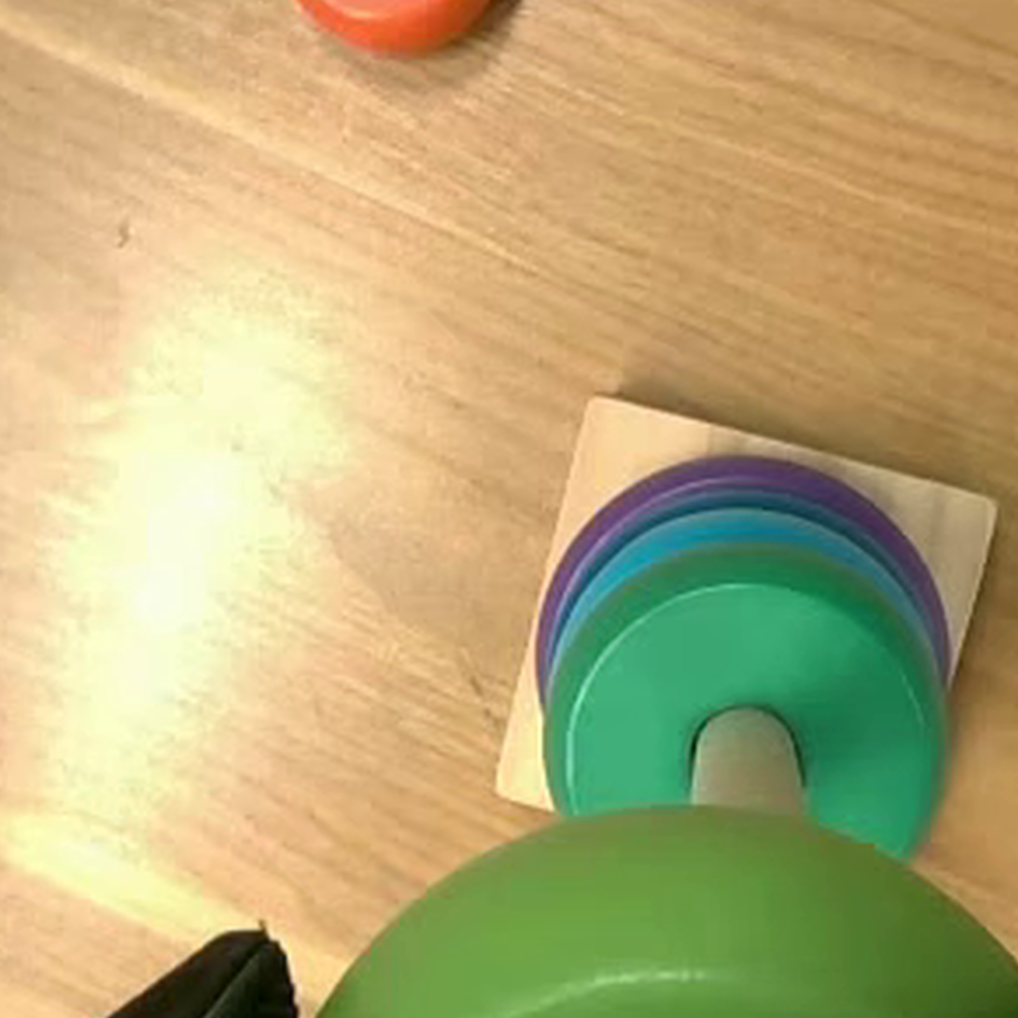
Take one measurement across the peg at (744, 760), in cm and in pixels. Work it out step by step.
True size ≈ 1.3 cm
Opposite edges: (694, 760), (795, 760)
Size in pixels = 795 - 694 = 101 px
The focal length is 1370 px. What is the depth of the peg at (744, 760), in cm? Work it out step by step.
Depth = focal length · true size / size in pixels = 1370 · 1.3 / 101 = 17.6 cm
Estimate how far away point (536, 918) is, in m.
0.08
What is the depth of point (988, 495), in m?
0.28
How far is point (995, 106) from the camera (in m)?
0.28
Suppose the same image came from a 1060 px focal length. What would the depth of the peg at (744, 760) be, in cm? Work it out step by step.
Depth = focal length · true size / size in pixels = 1060 · 1.3 / 101 = 13.6 cm
